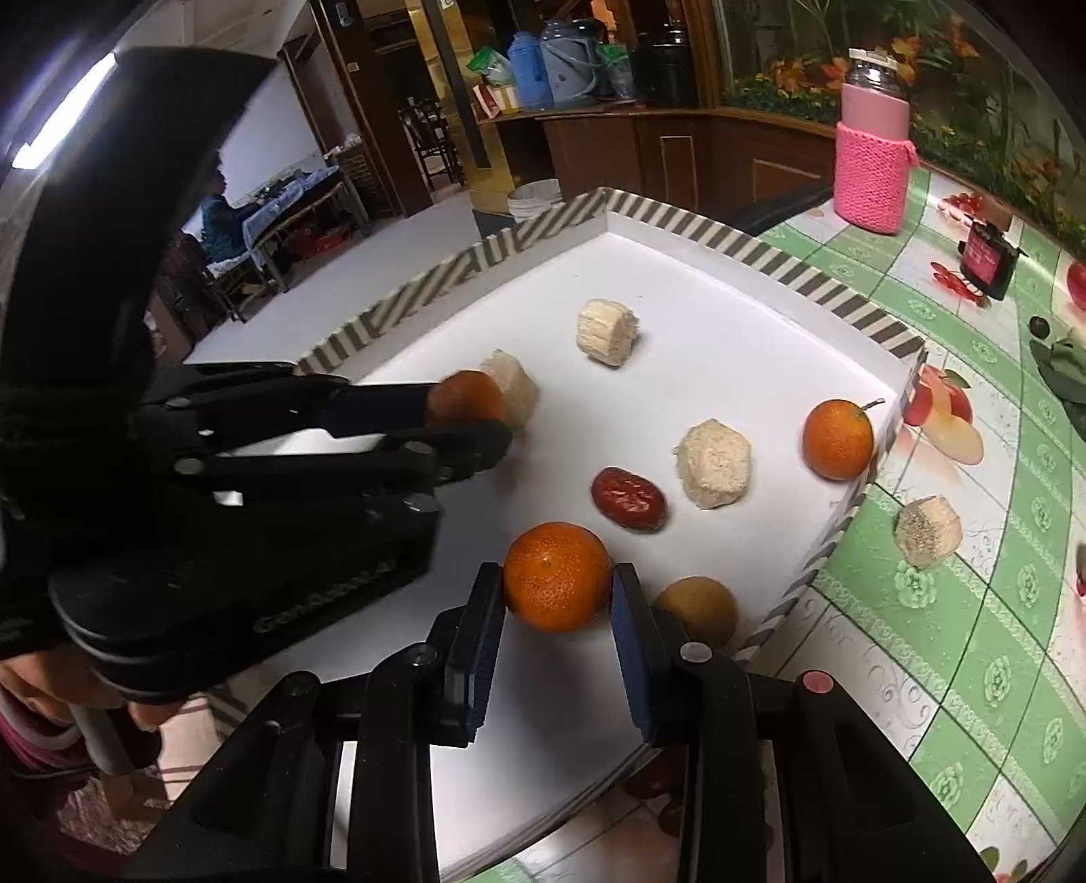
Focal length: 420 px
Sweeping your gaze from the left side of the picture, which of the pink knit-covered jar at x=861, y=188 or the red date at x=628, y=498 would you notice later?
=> the pink knit-covered jar
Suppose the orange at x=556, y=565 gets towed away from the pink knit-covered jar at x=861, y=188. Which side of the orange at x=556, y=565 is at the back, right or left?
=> right
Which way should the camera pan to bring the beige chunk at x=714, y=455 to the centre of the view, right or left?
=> right
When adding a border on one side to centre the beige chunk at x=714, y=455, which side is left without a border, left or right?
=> left
